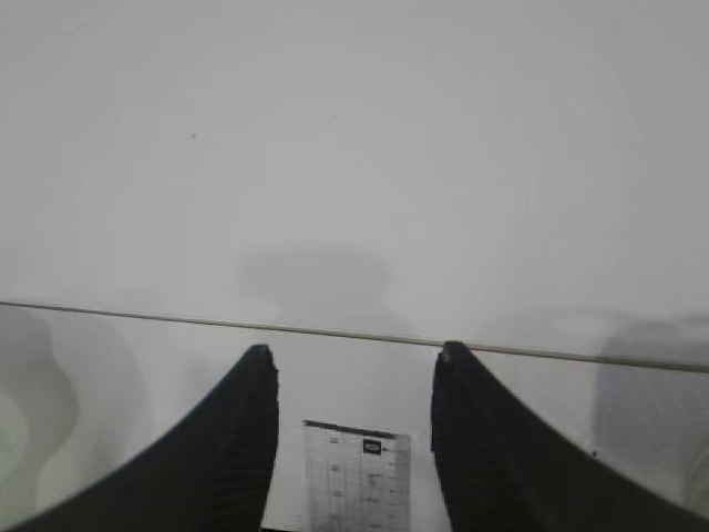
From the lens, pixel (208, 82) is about 492 mm away.
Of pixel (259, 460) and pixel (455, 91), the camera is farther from pixel (455, 91).
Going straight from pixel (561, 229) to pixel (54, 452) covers 326 mm.
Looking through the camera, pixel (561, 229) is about 350 mm away.
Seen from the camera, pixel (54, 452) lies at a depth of 302 mm.
